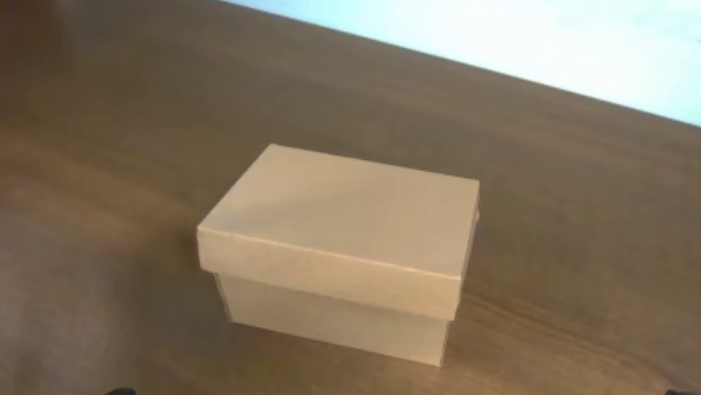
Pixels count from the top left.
Which is at less depth: the surface at column 648, row 256 or the surface at column 485, row 0?
Answer:
surface at column 648, row 256
Which is at less depth: the surface at column 665, row 152 or the surface at column 410, row 22?
Answer:
surface at column 665, row 152
Which is at less depth: the surface at column 131, row 295 or the surface at column 136, row 119?
Answer:
surface at column 131, row 295
For this image, determine the depth of the surface at column 351, row 210. Measure in cm. Just the number.
Answer:
42.9
